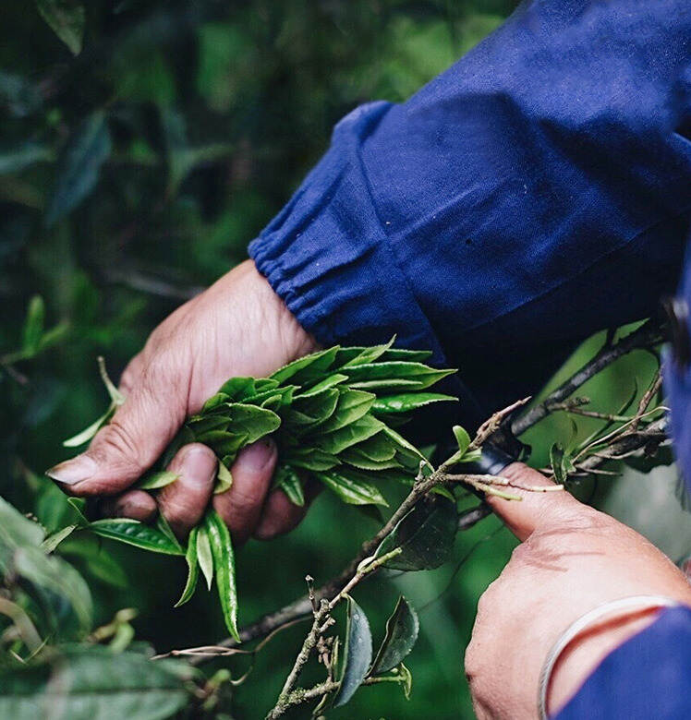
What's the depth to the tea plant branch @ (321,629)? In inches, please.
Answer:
20.6
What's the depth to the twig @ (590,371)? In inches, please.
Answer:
24.0
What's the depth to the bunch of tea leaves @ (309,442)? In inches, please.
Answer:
24.3
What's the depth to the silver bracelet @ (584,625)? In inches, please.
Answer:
19.4
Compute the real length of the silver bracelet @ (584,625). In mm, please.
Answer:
57
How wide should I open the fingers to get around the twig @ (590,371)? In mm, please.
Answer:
7
